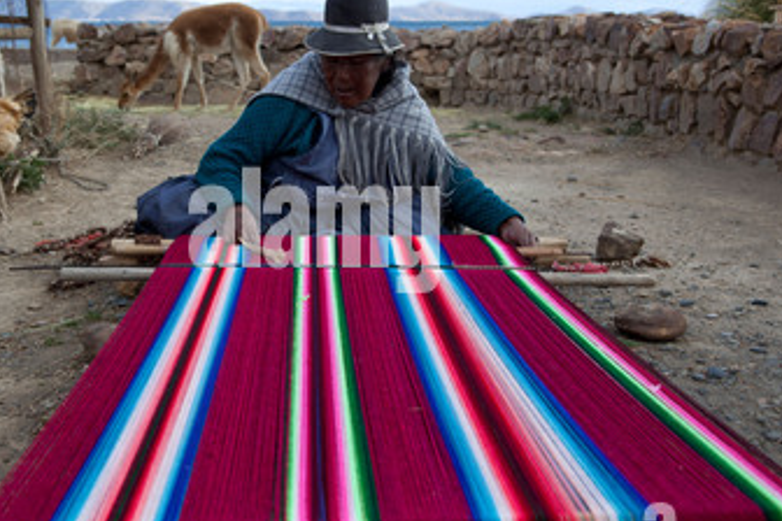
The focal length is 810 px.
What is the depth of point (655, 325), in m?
2.787
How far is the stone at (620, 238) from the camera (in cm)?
360.6
